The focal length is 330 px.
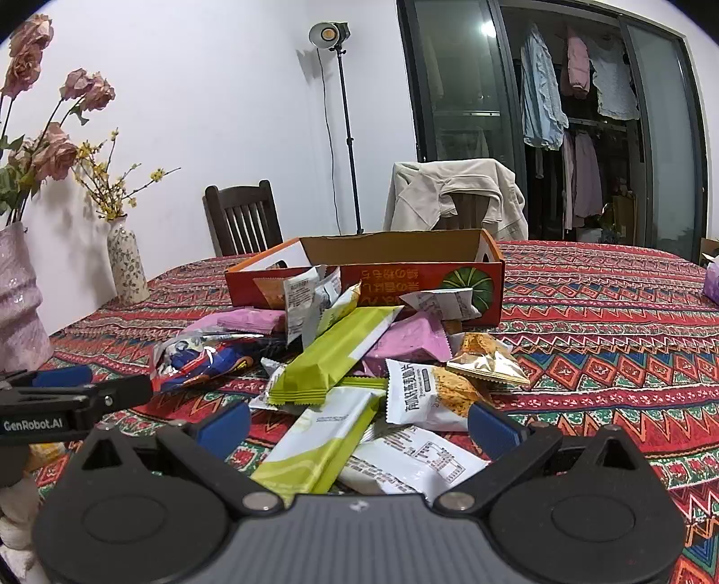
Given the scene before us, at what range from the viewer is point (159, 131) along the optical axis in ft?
2.386

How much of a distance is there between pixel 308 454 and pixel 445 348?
5.45 inches

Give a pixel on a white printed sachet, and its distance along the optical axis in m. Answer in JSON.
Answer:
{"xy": [414, 458], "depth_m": 0.165}

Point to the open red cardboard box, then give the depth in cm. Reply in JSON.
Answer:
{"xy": [405, 274], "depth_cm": 33.2}

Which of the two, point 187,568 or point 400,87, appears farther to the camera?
point 400,87

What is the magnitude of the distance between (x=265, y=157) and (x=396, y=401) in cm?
139.3

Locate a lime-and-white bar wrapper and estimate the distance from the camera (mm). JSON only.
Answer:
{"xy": [324, 443], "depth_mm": 169}

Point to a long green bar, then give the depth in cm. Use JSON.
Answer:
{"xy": [342, 351], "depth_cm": 24.4}

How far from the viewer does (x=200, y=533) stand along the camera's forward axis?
43 millimetres

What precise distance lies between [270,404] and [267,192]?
4.118 feet

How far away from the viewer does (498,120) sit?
1.727 metres

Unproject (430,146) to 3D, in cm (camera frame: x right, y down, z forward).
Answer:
(43.4, -111.0, 183.9)

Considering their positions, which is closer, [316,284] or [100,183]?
[316,284]

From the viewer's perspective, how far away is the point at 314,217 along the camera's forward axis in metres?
1.719

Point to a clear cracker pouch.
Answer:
(488, 360)

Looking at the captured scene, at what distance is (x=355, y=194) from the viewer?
188.0cm

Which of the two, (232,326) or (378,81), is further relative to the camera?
(378,81)

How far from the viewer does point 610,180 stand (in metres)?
2.647

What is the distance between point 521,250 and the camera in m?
0.631

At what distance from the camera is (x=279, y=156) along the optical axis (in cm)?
137.4

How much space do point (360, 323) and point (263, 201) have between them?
117.7 cm

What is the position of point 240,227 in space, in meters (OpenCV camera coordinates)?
(-0.435, -0.352, 1.117)
